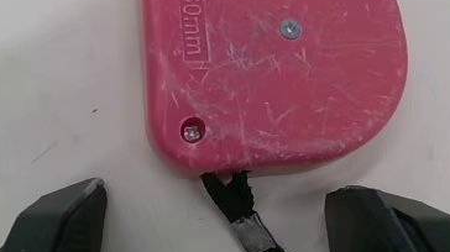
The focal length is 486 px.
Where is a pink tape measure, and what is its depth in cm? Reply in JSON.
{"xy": [270, 36], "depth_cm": 9.6}
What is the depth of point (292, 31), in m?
0.098
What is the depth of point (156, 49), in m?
0.093
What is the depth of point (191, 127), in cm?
9.1
